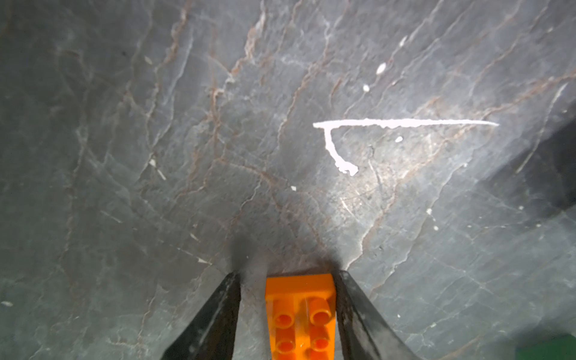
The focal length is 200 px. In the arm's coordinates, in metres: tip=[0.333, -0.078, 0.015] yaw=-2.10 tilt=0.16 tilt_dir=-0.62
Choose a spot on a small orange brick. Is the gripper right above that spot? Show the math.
Small orange brick: pixel (300, 314)
Where the gripper would land: (286, 285)
Error right in the image ≈ 0.006 m
Error up in the image ≈ -0.006 m
Image right, in the arm's axes = (cos(yaw), sin(yaw)) = (cos(-2.10), sin(-2.10)) = (-0.505, -0.863)
Image up, in the arm's axes = (-sin(yaw), cos(yaw)) = (0.863, -0.505)
Move = error right × image right + error up × image up = 0.006 × (-0.505, -0.863) + (-0.006) × (0.863, -0.505) = (-0.008, -0.002) m
New position = tip + move = (0.333, -0.078) + (-0.008, -0.002) = (0.325, -0.080) m
Distance to move = √((-0.008)² + (-0.002)²) = 0.008 m
Lined up (within 0.02 m)? 0.008 < 0.02, so yes
